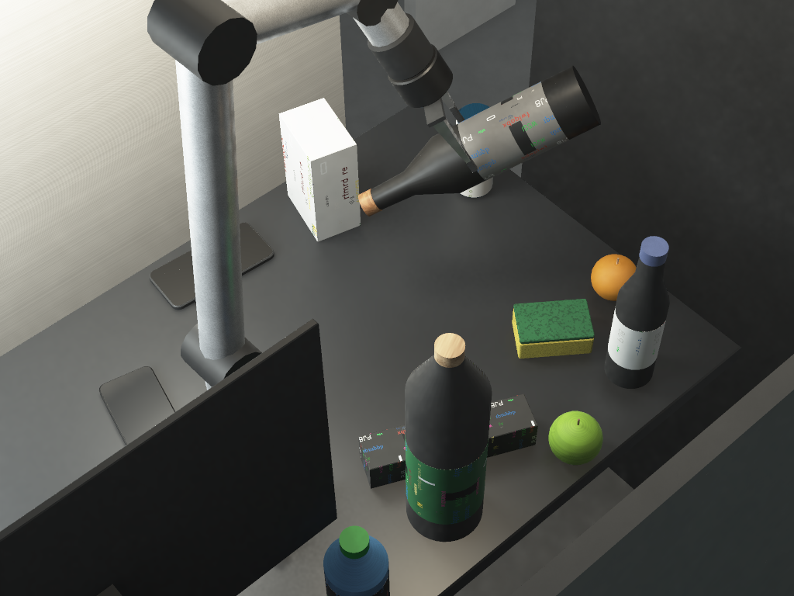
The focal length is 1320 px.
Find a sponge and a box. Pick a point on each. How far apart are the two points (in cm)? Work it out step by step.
Sponge: pixel (553, 328), depth: about 162.3 cm
Box: pixel (321, 168), depth: about 166.4 cm
Gap across the image: about 35.1 cm
Depth gap = 166.4 - 162.3 = 4.1 cm
Distance = sqrt(gap across the image^2 + depth gap^2) = sqrt(35.1^2 + 4.1^2) = 35.3 cm
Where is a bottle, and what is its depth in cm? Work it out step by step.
Location: (447, 441)
Edges: (405, 437), (488, 437)
Size in pixels = 488 - 405 = 83 px
Actual size: about 8.4 cm
Depth = focal length * actual size / size in pixels = 1320 * 8.4 / 83 = 133.6 cm
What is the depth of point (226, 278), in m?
1.331
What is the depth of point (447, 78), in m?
1.480
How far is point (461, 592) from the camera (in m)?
2.471
